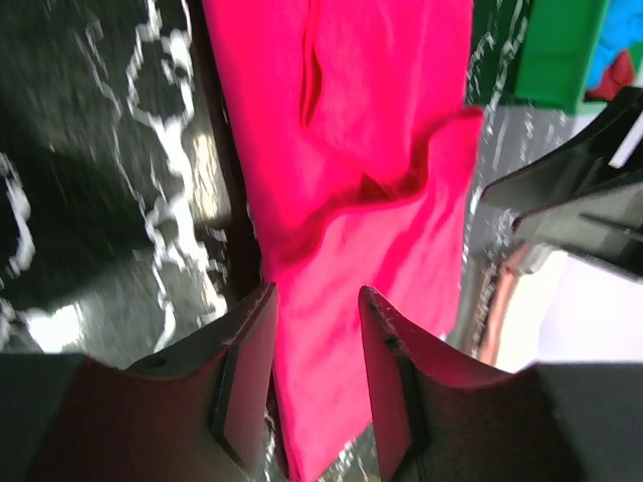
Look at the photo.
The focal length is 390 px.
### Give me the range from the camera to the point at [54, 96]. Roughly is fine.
approximately 11 cm

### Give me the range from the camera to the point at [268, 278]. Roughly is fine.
approximately 18 cm

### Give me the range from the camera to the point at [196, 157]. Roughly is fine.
approximately 15 cm

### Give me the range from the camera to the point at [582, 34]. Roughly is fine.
approximately 33 cm

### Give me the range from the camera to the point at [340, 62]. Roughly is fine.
approximately 17 cm

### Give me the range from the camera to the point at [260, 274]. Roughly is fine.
approximately 19 cm

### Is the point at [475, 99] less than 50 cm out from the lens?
yep

